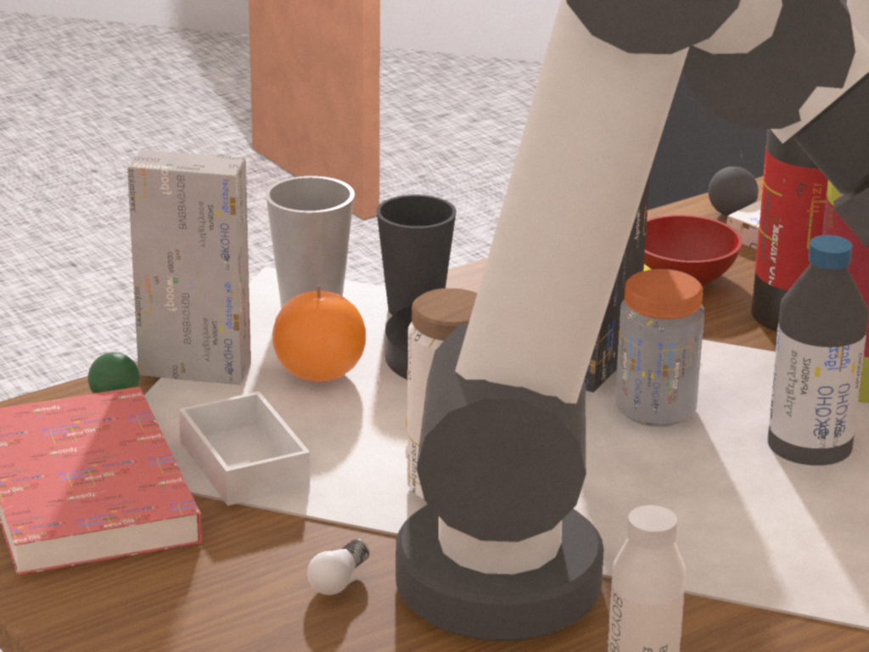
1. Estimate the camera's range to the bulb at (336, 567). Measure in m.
1.49 meters
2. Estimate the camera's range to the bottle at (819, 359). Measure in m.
1.62 meters
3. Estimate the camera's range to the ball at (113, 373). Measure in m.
1.70 meters
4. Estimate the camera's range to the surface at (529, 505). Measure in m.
1.42 meters
